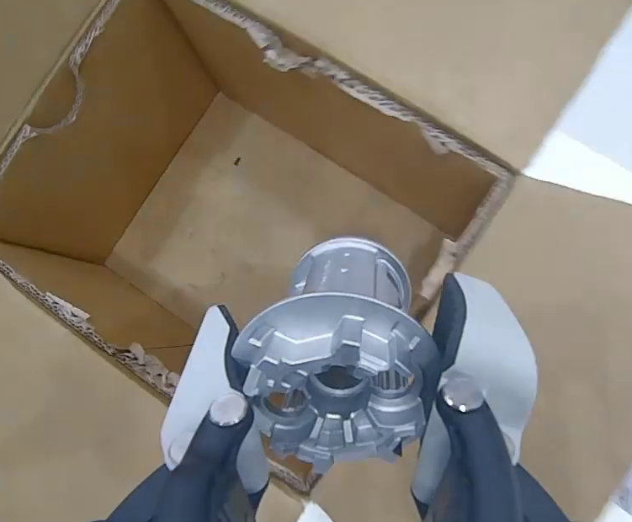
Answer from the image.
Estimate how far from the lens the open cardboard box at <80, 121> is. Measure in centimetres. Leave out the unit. 34.5
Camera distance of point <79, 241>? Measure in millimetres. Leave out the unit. 404
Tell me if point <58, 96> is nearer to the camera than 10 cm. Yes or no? no
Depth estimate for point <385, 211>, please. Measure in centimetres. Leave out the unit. 39.2
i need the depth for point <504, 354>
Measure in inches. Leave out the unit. 3.4
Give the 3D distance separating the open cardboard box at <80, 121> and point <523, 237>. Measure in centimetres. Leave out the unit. 34.5
